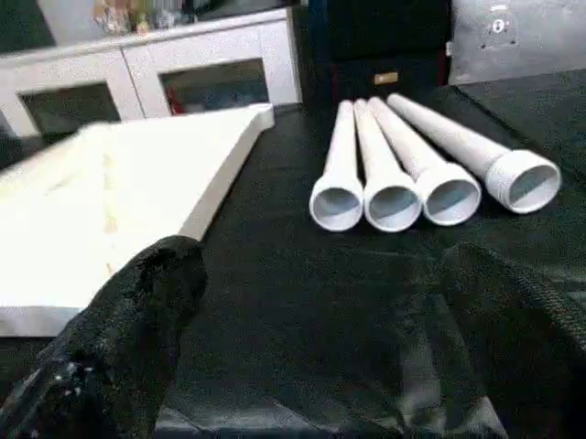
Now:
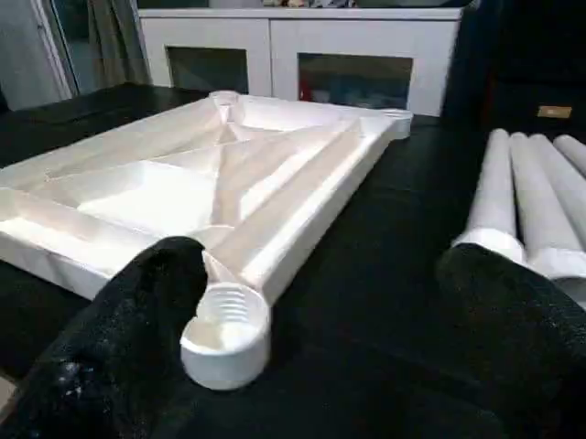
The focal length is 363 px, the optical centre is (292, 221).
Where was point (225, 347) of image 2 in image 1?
hidden
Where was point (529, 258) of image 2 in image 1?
[367, 186]
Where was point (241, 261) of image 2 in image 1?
hidden
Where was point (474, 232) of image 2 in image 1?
[325, 179]
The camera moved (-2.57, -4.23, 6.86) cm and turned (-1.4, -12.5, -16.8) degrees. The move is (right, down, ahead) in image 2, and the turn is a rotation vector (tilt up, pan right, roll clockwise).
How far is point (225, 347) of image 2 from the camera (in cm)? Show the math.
Same point in image 1: hidden, so can't triangulate
Depth by eye: about 21.8 cm
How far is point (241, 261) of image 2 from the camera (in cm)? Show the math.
Same point in image 1: hidden, so can't triangulate
Depth by eye: about 29.1 cm
